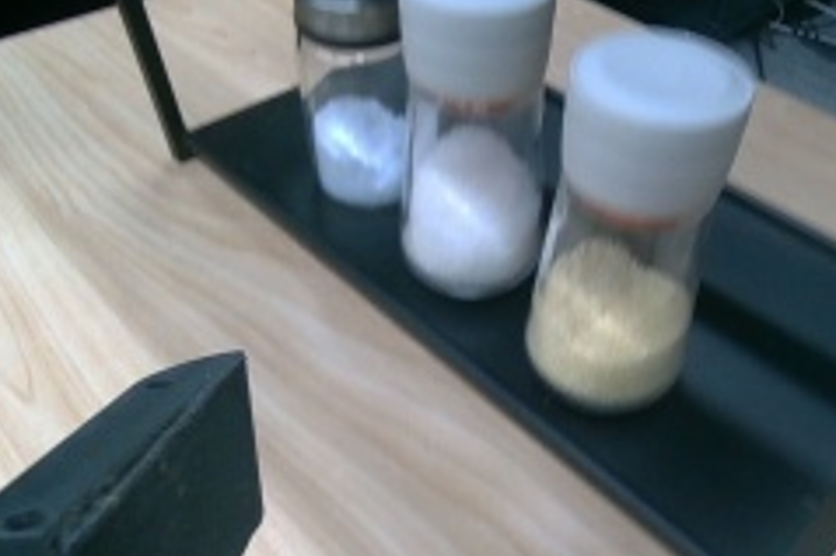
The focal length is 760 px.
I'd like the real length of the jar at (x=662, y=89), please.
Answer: 134 mm
